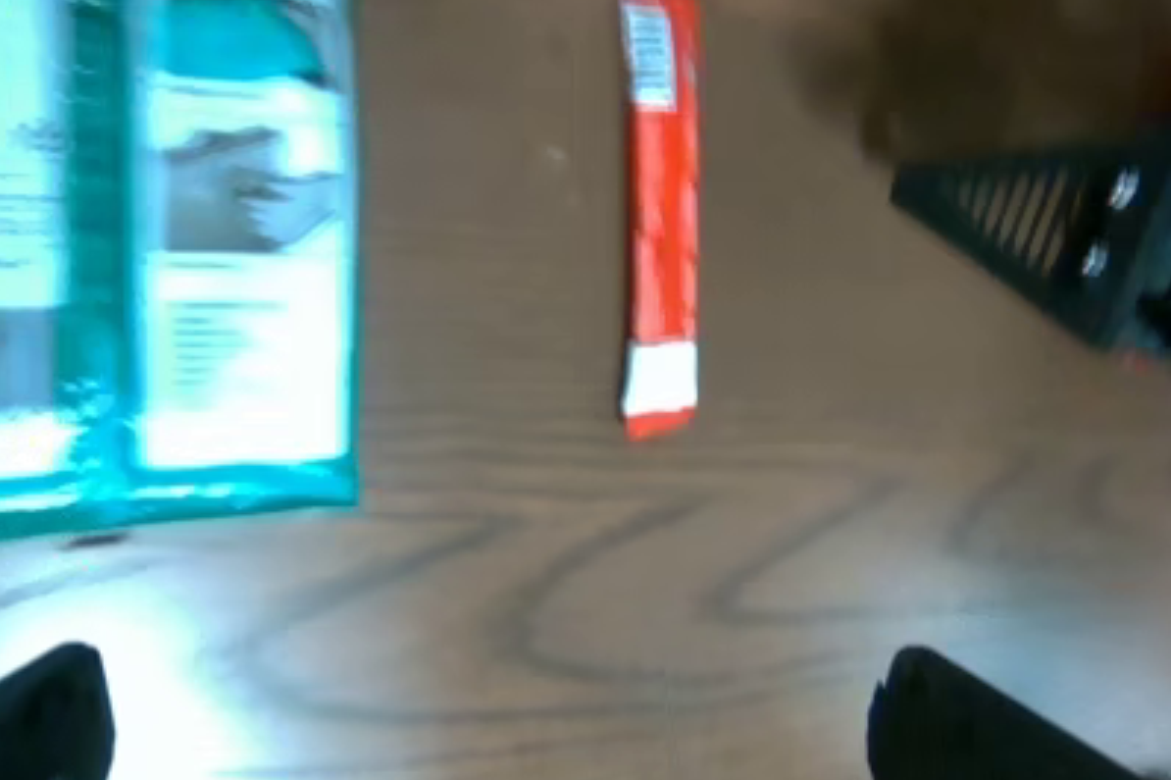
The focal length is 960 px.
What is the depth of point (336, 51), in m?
0.275
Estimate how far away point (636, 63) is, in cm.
33.1
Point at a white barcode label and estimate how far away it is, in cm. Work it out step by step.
Pixel: (642, 19)
Opposite edges: (645, 5), (656, 107)
Apparent size = √((656 - 645)² + (107 - 5)²) = 103 px
Physical size ≈ 3.5 cm
Depth = focal length · physical size / apparent size = 960 · 3.5 / 103 = 32.6 cm
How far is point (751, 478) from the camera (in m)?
0.386
